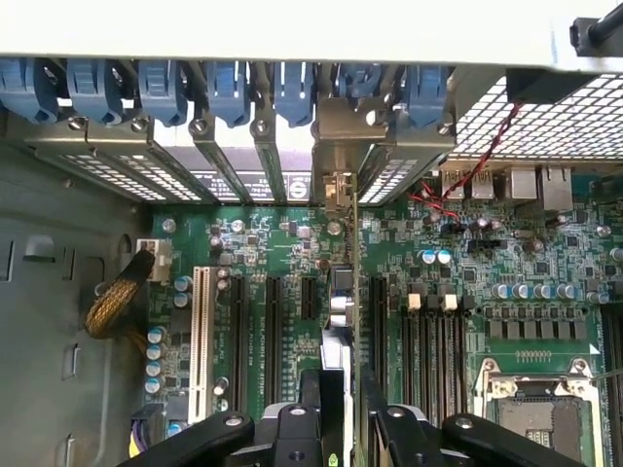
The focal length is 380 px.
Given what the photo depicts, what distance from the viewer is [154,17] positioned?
0.085 meters

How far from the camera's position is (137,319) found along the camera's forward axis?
216 millimetres

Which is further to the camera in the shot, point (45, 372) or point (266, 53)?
point (45, 372)

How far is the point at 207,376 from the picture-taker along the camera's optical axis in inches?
8.53

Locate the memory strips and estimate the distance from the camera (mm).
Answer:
(438,341), 227 mm

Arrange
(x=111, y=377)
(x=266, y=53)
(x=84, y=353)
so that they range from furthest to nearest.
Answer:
(x=111, y=377)
(x=84, y=353)
(x=266, y=53)

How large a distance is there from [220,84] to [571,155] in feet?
0.609

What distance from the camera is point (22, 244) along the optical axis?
0.444 ft

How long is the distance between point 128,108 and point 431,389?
0.211 m

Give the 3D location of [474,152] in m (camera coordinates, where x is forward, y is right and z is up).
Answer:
(0.196, 0.084, 0.044)

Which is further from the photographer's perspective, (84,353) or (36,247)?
(84,353)

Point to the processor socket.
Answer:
(531,408)

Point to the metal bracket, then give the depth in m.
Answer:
[336,190], 0.182 m

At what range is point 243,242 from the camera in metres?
0.234

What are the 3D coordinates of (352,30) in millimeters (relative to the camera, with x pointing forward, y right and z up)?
(87, 10, 47)

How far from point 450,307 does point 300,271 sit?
88mm

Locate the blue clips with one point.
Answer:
(292,88)

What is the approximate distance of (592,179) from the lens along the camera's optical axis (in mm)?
235

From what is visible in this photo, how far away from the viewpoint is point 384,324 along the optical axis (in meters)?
0.225

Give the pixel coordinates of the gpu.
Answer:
[338, 336]

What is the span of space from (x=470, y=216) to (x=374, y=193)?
0.257 feet

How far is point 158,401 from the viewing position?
0.716ft
